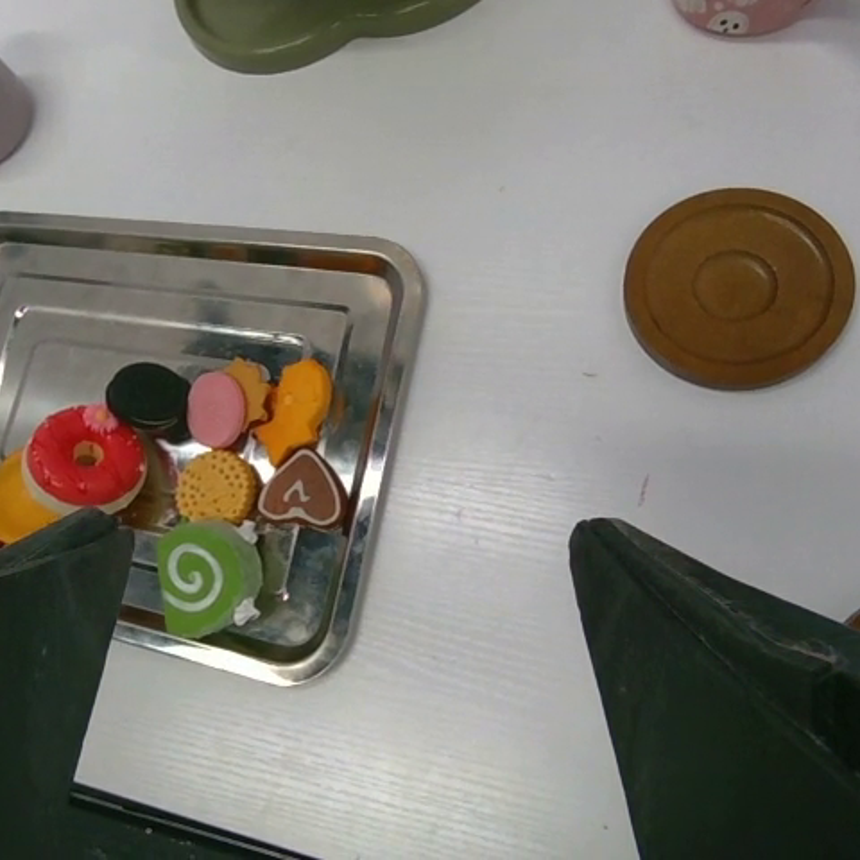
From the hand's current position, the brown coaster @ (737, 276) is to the right.
